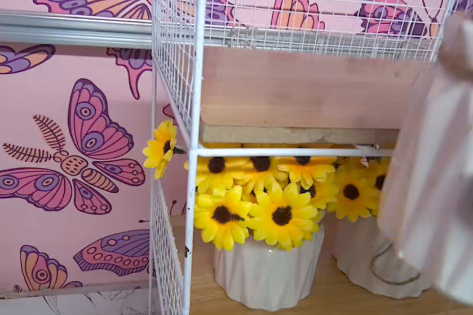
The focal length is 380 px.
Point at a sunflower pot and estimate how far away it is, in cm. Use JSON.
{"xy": [265, 275], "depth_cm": 29.4}
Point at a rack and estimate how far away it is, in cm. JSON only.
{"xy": [351, 26], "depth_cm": 57.6}
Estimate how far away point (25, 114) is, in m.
0.535
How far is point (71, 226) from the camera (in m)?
0.631
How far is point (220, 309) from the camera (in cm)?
31.1
